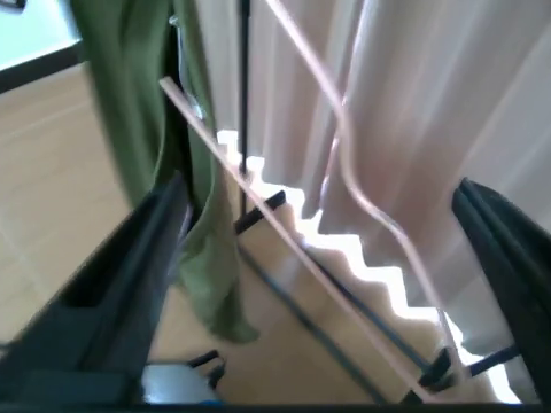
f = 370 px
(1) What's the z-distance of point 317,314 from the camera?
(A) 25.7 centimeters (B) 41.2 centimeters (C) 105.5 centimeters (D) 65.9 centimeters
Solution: (C)
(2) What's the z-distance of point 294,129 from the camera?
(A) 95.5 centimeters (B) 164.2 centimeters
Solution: (A)
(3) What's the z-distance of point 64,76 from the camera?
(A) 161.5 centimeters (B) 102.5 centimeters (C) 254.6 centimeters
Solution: (A)
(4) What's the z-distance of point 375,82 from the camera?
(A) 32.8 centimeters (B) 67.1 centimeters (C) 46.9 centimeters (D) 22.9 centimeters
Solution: (B)
